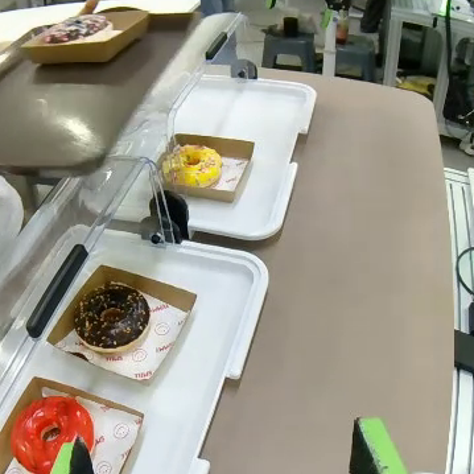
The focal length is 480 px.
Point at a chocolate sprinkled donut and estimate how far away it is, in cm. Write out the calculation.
Position in the image: (114, 313)
Opposite edges: (74, 317), (149, 317)
Size in pixels = 149 − 74 = 75 px
True size ≈ 9.1 cm
Depth = focal length × true size ÷ size in pixels = 480 × 9.1 ÷ 75 = 58.2 cm
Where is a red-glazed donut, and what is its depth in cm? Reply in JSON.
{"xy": [54, 420], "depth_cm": 48.6}
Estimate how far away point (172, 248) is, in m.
0.64
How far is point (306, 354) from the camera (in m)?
0.55
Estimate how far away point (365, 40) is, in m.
2.13
